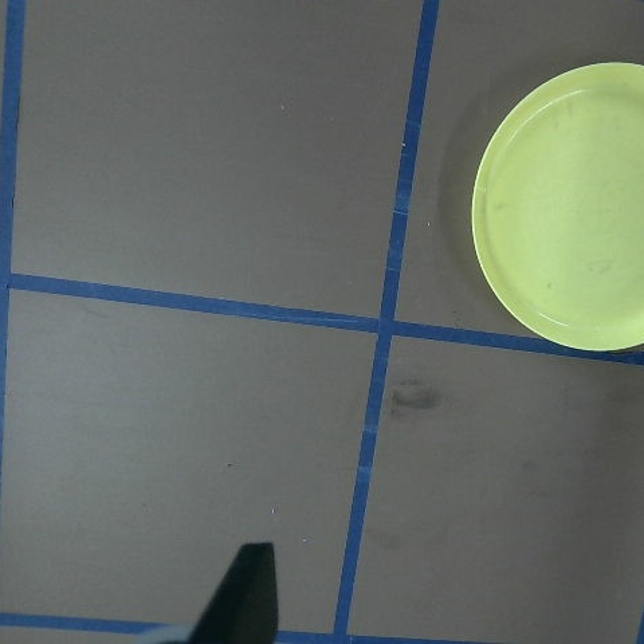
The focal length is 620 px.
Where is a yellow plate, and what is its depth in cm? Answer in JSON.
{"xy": [608, 193], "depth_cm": 41.7}
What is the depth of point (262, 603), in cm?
13.3
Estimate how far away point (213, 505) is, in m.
0.430
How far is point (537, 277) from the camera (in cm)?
42.1
